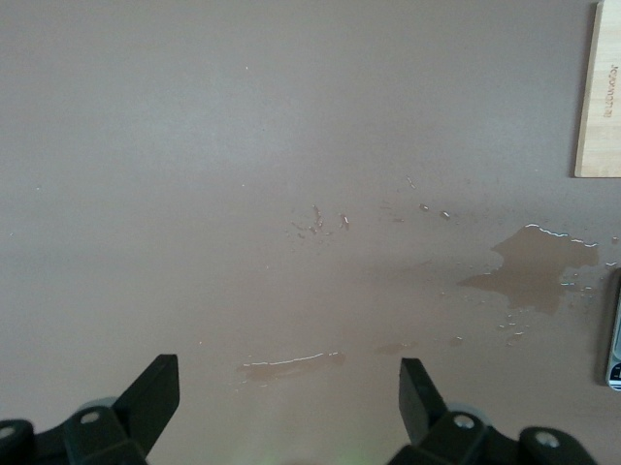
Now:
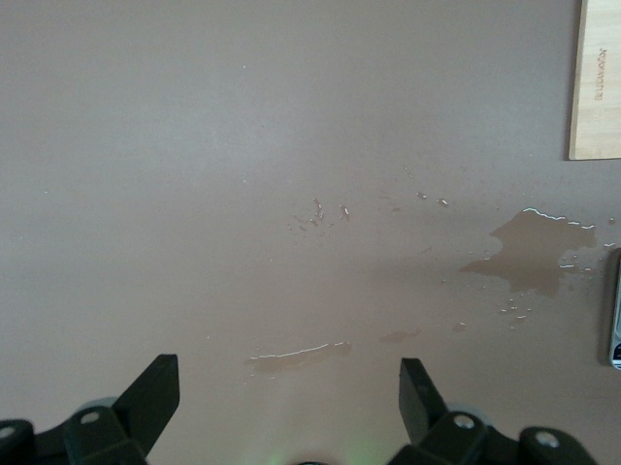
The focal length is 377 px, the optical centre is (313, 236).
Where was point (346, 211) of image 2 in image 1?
[346, 220]
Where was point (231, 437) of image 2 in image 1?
[221, 443]
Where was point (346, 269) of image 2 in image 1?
[344, 279]
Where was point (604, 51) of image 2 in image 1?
[615, 68]
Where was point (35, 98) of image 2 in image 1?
[30, 92]
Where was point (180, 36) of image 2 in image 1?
[182, 34]
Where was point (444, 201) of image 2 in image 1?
[446, 214]
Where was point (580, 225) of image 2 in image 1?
[583, 243]
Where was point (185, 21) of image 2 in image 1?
[188, 19]
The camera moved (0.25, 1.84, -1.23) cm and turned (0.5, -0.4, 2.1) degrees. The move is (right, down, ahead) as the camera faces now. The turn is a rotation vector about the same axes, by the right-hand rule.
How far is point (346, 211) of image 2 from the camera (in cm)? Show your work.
Same point in image 1: (346, 220)
Lens distortion: small
Without the rotation = (346, 220) rotated by (-0.5, 0.4, -2.1) degrees = (348, 222)
Disparity in y = 222 − 211 = 11 px
Pixels from centre = 222 − 236 = -14 px
Depth = (focal length × move down − pixels from centre × move ahead) / disparity = (377 × 1.84 − (-14) × (-1.23)) / 11 = (693.68 − 17.22) / 11 = 676.46 / 11 = 61.5 cm
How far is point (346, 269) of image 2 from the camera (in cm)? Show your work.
Same point in image 1: (344, 279)
Lens distortion: small
Without the rotation = (344, 279) rotated by (-0.5, 0.4, -2.1) degrees = (348, 281)
Disparity in y = 281 − 269 = 12 px
Pixels from centre = 281 − 236 = 45 px
Depth = (focal length × move down − pixels from centre × move ahead) / disparity = (377 × 1.84 − 45 × (-1.23)) / 12 = (693.68 − (-55.35)) / 12 = 749.03 / 12 = 62.4 cm
